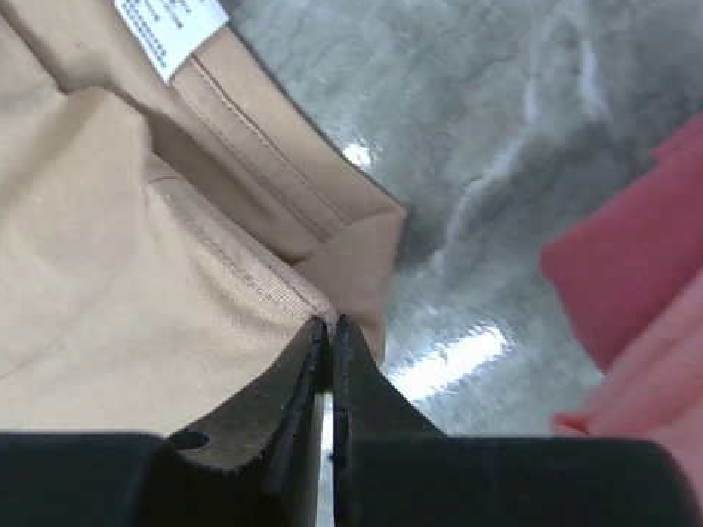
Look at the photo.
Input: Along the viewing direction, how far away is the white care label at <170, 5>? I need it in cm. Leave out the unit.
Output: 17.8
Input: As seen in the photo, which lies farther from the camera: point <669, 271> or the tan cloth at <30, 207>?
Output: tan cloth at <30, 207>
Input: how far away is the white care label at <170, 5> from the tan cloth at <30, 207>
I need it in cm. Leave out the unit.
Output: 9.5
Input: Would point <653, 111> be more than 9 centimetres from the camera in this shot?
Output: yes
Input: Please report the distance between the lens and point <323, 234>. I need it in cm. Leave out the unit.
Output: 18.8
